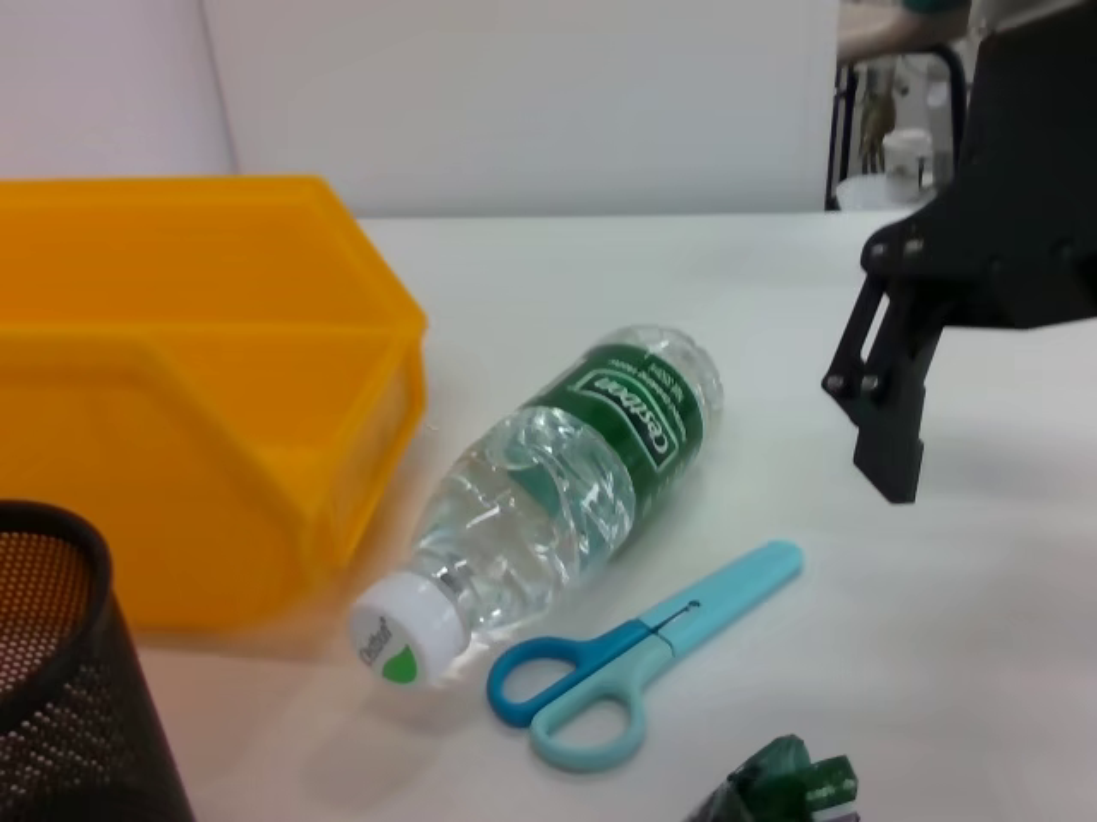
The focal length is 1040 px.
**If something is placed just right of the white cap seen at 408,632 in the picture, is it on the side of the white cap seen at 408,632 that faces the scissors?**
yes

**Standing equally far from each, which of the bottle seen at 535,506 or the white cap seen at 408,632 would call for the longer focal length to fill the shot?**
the white cap

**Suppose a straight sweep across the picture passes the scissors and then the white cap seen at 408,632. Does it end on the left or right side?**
left

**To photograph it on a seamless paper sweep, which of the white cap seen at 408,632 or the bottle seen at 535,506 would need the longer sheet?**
the bottle

